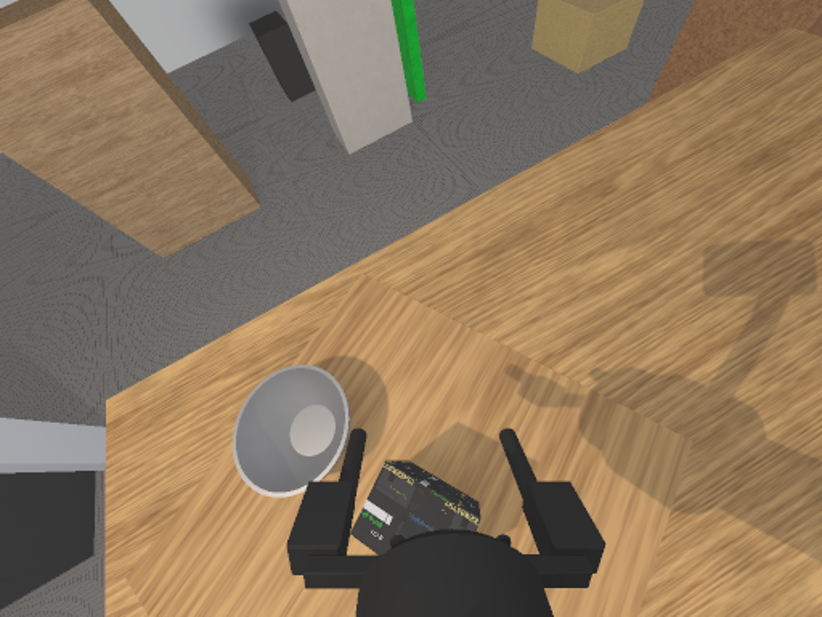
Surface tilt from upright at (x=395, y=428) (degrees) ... 90
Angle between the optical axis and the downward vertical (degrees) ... 28
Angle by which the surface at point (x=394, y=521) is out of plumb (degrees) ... 90
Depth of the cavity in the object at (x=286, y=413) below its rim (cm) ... 4.9
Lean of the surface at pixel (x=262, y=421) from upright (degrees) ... 32
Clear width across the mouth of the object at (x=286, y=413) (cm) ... 11.5
